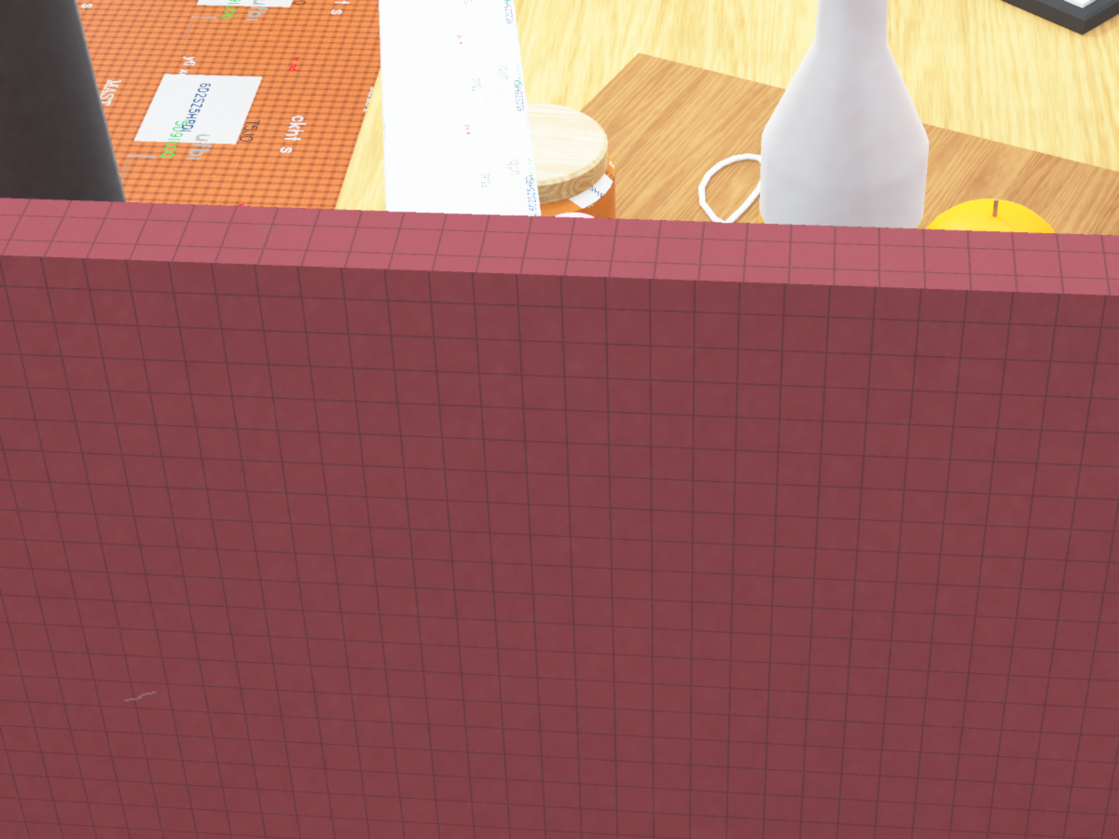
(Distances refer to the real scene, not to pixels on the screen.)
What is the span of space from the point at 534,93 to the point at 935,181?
26.3 centimetres

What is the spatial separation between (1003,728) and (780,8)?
1069 millimetres

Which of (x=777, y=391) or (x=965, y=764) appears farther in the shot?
(x=965, y=764)

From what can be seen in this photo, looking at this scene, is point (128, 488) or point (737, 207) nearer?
point (128, 488)

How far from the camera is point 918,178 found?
1031 mm

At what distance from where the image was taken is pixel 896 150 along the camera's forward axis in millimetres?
1015

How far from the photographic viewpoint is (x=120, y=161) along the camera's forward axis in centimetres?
258.2

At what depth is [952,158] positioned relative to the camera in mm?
1369

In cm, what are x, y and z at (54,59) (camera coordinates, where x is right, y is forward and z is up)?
(-16.5, 74.7, 11.8)

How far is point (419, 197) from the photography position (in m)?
0.84

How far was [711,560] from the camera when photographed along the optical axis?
48.2 centimetres

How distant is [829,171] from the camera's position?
1013 millimetres

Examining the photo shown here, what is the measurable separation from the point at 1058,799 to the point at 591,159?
28.22 inches

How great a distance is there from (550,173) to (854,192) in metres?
0.22

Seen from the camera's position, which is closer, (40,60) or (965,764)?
(965,764)

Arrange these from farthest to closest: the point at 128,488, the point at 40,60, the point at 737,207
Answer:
1. the point at 737,207
2. the point at 40,60
3. the point at 128,488

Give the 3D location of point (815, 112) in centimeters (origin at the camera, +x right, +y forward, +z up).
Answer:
(11.3, 101.0, 13.6)

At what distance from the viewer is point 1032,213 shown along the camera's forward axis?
1.20 metres

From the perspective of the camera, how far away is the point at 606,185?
3.959 feet

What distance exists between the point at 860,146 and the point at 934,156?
1.235ft

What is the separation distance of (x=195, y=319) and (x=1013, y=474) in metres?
0.17

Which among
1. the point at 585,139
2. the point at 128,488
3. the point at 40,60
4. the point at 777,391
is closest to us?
the point at 777,391

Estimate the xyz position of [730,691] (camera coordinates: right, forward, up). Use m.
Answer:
(0.038, 0.507, -0.060)
